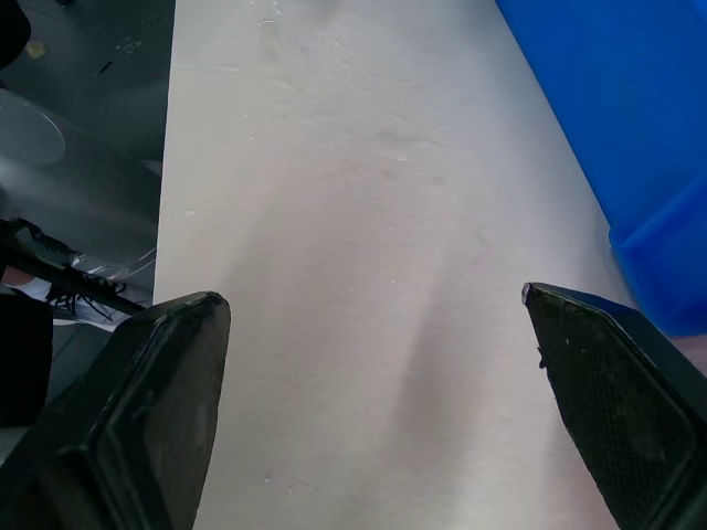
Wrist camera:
- point (461, 192) range from camera: 7.9 in
- point (239, 263) depth from viewpoint: 7.3 in
- point (185, 509) vs point (368, 236) farther: point (368, 236)
- camera range to point (355, 437): 6.0 in
- point (397, 233)-point (634, 487) closer to camera: point (634, 487)
- point (185, 509) / point (239, 263) distance: 4.9 in
